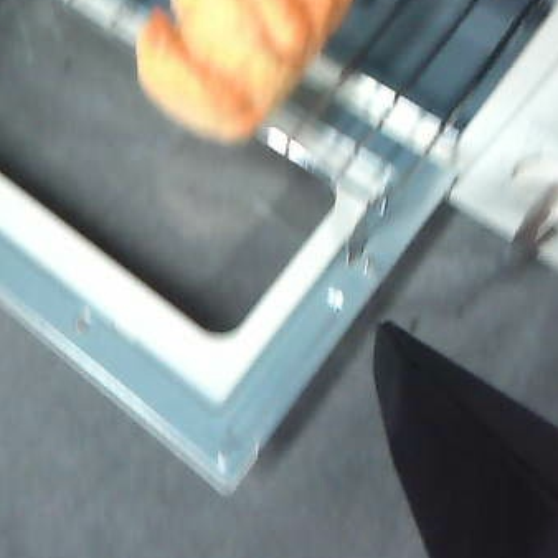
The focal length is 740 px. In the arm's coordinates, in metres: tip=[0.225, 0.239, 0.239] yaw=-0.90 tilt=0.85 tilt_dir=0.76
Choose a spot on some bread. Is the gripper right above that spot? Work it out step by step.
Bread: pixel (258, 7)
Spot straight below the gripper: (212, 463)
Error right in the image ≈ 0.021 m
Error up in the image ≈ 0.139 m
Image right, in the arm's axes = (cos(yaw), sin(yaw)) = (cos(-0.90), sin(-0.90)) = (0.622, -0.783)
Image up, in the arm's axes = (-sin(yaw), cos(yaw)) = (0.783, 0.622)
Move = error right * image right + error up * image up = 0.021 * (0.622, -0.783) + 0.139 * (0.783, 0.622) = (0.122, 0.070) m
New position = tip + move = (0.225, 0.239) + (0.122, 0.070) = (0.347, 0.309) m
Length of the move = sqrt(0.122^2 + 0.070^2) = 0.141 m
Lined up (within 0.02 m)? 0.141 >= 0.02, so no
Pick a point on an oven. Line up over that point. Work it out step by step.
Oven: pixel (108, 197)
Spot straight below the gripper: (212, 463)
Error right in the image ≈ -0.051 m
Error up in the image ≈ 0.124 m
Image right, in the arm's axes = (cos(yaw), sin(yaw)) = (cos(-0.90), sin(-0.90)) = (0.622, -0.783)
Image up, in the arm's axes = (-sin(yaw), cos(yaw)) = (0.783, 0.622)
Move = error right * image right + error up * image up = -0.051 * (0.622, -0.783) + 0.124 * (0.783, 0.622) = (0.065, 0.117) m
New position = tip + move = (0.225, 0.239) + (0.065, 0.117) = (0.290, 0.356) m
Length of the move = sqrt(0.065^2 + 0.117^2) = 0.134 m
Lined up before the move (within 0.02 m)? 0.134 >= 0.02, so no
